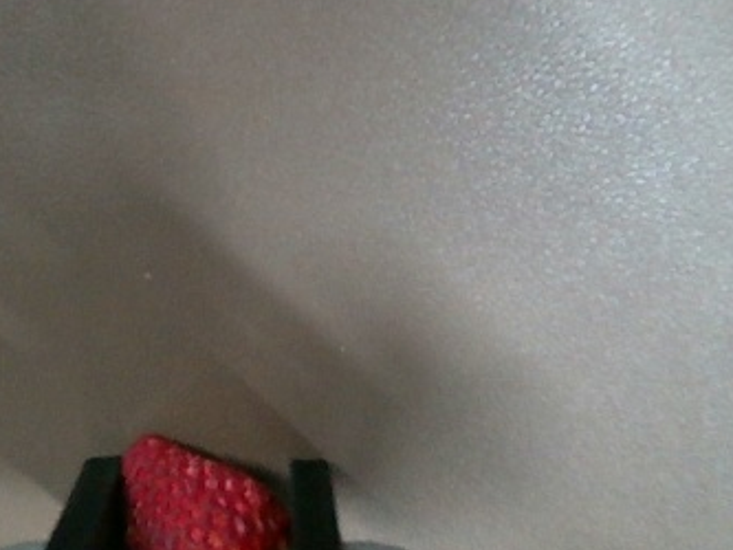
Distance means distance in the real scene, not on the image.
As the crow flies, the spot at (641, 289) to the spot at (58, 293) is four inches.
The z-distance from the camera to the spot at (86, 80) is five inches.
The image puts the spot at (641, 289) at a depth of six inches.
